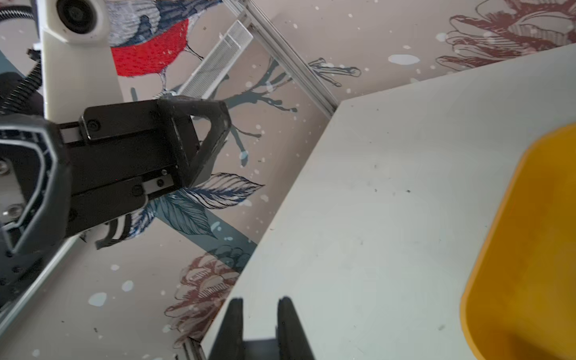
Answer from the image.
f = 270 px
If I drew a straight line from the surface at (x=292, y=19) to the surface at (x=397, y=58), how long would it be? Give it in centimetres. 27.5
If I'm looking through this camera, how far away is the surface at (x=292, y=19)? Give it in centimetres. 67.0
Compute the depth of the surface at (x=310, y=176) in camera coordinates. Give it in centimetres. 69.6
